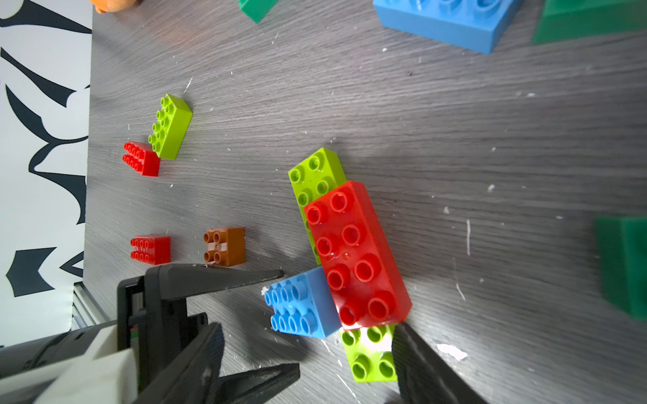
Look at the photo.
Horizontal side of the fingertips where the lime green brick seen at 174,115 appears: left
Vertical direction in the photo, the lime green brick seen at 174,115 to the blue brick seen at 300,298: down.
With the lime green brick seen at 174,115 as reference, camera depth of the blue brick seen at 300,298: closer.
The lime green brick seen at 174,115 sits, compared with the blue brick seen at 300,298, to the left in the photo.
